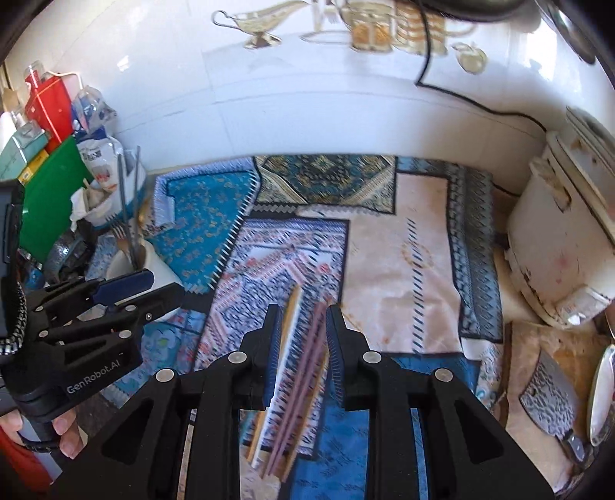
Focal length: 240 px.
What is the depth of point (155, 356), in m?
0.273
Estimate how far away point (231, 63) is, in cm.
25.6
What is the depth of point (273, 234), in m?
0.365
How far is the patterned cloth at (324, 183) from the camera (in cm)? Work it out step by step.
Actual size ≈ 8.4 cm
Opposite edges: (324, 204), (325, 154)
Size in the image = √((325 − 324)² + (204 − 154)²) = 50 px
Depth = focal length × actual size / size in the image = 240 × 8.4 / 50 = 40.3 cm
